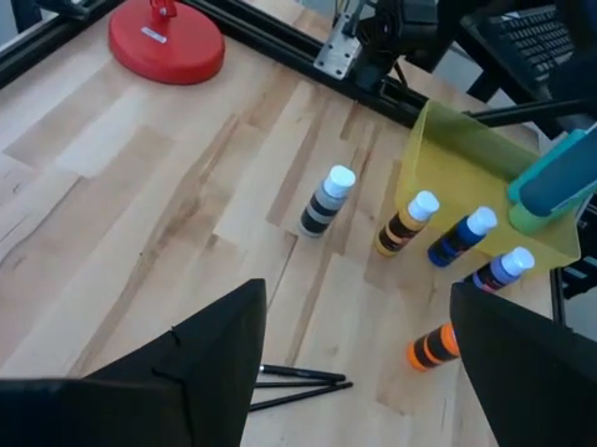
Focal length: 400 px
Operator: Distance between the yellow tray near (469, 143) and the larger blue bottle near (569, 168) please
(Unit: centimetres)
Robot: 20 centimetres
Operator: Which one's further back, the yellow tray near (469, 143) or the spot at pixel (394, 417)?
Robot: the yellow tray near (469, 143)
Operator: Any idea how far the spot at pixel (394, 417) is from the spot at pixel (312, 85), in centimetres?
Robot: 47 centimetres
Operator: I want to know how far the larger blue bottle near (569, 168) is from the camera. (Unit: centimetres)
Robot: 43 centimetres
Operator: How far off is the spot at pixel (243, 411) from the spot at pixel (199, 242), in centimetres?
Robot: 35 centimetres
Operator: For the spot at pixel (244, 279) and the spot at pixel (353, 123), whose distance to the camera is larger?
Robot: the spot at pixel (353, 123)
